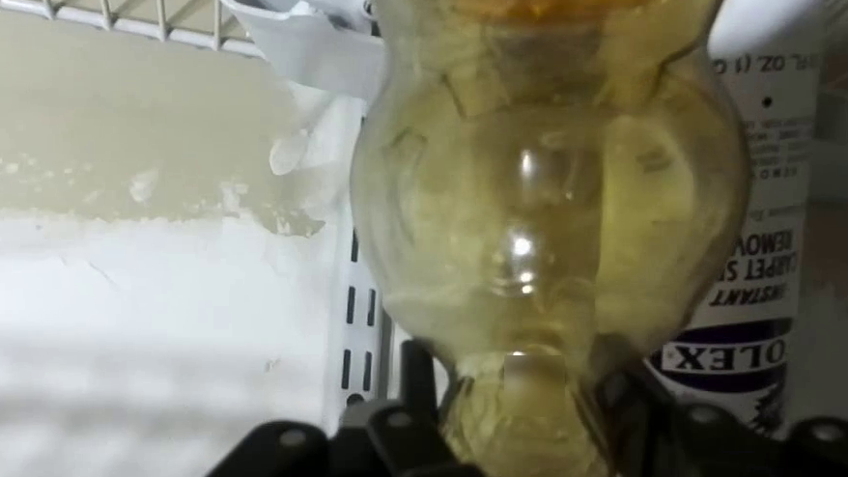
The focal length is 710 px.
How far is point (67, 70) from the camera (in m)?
0.360
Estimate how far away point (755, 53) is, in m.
0.238
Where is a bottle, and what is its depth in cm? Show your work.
Location: (538, 204)
Edges: (360, 243), (733, 243)
Apparent size = 733 - 360 = 373 px
Physical size ≈ 7.6 cm
Depth = focal length × physical size / apparent size = 710 × 7.6 / 373 = 14.5 cm
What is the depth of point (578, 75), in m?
0.134
